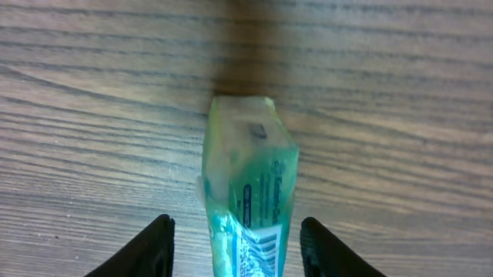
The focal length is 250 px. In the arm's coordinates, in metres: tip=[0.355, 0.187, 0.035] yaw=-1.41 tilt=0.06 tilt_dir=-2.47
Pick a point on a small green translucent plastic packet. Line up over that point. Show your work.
Small green translucent plastic packet: at (250, 149)
Where the gripper would land: (243, 229)
Error right in the image ≈ 0.002 m
Error up in the image ≈ 0.034 m
Image right, in the arm's axes = (cos(yaw), sin(yaw)) = (cos(-1.41), sin(-1.41)) = (0.160, -0.987)
Image up, in the arm's axes = (-sin(yaw), cos(yaw)) = (0.987, 0.160)
Move = error right × image right + error up × image up = 0.002 × (0.160, -0.987) + 0.034 × (0.987, 0.160) = (0.034, 0.003) m
New position = tip + move = (0.355, 0.187) + (0.034, 0.003) = (0.389, 0.190) m
Length of the move = √(0.034² + 0.003²) = 0.034 m
Already lined up (within 0.02 m)? 0.034 ≥ 0.02, so no
